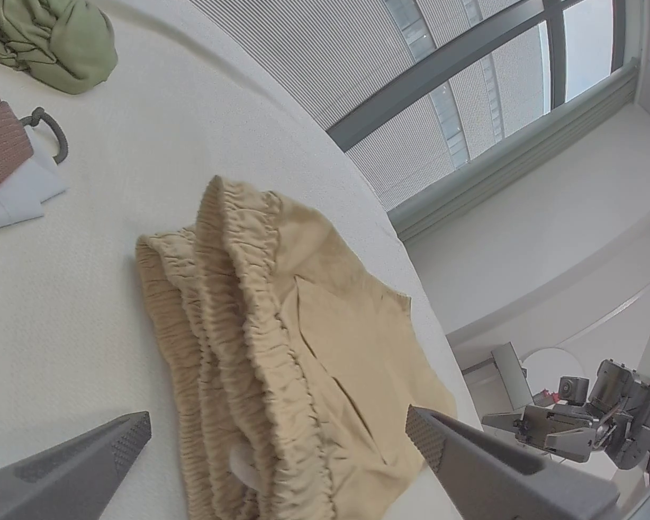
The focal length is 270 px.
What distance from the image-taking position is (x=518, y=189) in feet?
6.196

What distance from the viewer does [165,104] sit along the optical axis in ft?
0.658

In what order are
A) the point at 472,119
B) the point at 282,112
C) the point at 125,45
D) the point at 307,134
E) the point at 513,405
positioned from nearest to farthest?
the point at 125,45
the point at 282,112
the point at 307,134
the point at 472,119
the point at 513,405

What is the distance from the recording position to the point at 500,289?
1812 millimetres

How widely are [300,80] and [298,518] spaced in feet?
4.779

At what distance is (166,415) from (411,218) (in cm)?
197.1

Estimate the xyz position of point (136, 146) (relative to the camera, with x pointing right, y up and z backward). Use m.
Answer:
(-0.121, 0.078, -0.148)

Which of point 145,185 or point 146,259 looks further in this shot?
point 145,185

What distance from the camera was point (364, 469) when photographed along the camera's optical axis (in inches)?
3.89

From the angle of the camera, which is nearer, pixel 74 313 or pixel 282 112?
pixel 74 313

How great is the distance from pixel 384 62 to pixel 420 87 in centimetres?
21.8

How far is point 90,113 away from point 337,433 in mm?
228

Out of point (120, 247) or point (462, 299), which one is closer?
point (120, 247)

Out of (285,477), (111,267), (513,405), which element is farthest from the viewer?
(513,405)

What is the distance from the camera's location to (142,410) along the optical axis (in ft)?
0.264

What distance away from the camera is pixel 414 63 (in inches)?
50.38

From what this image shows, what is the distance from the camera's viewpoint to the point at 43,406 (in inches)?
1.99

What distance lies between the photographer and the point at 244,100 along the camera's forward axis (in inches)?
15.86

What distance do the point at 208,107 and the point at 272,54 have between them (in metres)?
1.051

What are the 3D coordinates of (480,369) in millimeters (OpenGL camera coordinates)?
(1370, -911, -2154)

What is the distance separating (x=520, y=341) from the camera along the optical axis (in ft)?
6.980

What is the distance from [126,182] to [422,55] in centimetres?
165.7

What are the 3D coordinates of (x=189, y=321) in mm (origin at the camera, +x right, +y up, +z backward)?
(-51, -23, -94)
